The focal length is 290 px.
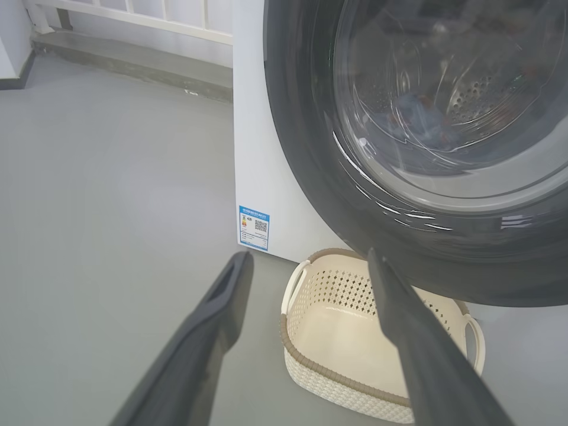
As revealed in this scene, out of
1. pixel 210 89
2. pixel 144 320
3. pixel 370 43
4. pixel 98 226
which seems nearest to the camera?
pixel 370 43

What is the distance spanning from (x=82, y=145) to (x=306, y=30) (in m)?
0.823

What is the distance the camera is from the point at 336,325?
0.548 m

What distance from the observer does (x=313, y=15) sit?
34.0 centimetres

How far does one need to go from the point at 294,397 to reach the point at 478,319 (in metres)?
0.411

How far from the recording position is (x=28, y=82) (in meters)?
1.166

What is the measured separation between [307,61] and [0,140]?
3.291 ft

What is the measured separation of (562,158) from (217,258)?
0.621 meters

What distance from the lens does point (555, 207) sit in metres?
0.323

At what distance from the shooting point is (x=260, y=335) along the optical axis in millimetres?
526

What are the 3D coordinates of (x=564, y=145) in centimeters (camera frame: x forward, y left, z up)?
(32.7, -36.8, 8.8)

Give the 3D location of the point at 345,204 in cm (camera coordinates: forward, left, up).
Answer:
(44.2, -9.6, 1.3)

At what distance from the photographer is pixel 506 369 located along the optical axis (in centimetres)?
48.4

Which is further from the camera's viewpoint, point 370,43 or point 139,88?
point 139,88

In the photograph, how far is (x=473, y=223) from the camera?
0.372m

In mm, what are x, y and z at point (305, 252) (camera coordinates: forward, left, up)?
(597, -46, -84)

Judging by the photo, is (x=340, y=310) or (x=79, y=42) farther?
(x=79, y=42)

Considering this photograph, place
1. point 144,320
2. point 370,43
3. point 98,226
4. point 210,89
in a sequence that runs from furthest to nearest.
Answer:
point 210,89 > point 98,226 > point 144,320 > point 370,43

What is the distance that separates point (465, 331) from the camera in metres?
0.425

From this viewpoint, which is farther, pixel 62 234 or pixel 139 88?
pixel 139 88

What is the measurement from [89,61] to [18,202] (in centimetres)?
83.5

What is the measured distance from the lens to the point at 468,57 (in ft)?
1.036

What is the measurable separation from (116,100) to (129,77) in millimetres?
207
